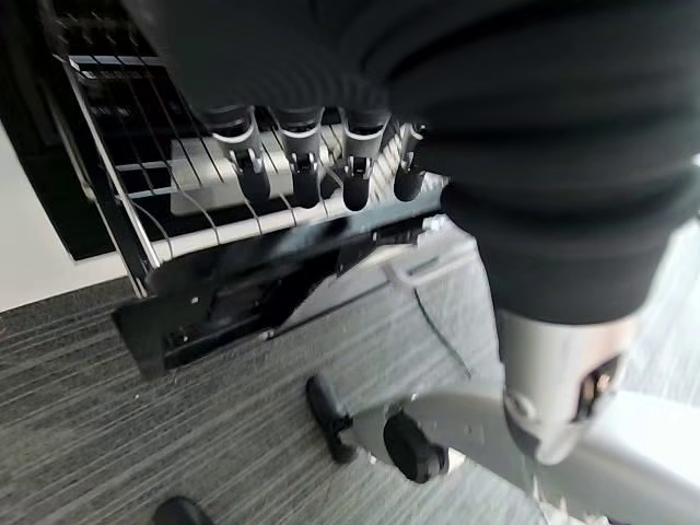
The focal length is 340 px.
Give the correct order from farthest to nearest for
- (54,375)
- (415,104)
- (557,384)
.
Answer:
(54,375) > (557,384) > (415,104)

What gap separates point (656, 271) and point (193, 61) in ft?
0.332

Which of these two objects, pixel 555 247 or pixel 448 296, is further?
pixel 448 296

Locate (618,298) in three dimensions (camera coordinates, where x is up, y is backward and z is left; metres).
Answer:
(-0.004, -0.076, -0.057)

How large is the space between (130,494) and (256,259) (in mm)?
619

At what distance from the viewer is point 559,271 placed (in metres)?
0.071

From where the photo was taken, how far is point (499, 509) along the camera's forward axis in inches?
34.19

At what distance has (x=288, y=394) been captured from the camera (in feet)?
2.399

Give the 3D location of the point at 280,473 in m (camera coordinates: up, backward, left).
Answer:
(-0.376, -0.676, 0.155)

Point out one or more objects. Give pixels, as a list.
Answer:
- dishwasher rack [164, 219]

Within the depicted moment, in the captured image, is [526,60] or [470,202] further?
[470,202]

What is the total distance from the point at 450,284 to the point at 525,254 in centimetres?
101.4

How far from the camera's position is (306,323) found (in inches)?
31.76

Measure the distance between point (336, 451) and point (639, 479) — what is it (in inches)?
23.29

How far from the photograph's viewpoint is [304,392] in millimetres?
749

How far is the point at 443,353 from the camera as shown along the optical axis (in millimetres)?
953

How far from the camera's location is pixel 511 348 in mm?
123

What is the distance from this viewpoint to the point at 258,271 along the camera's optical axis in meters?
0.188
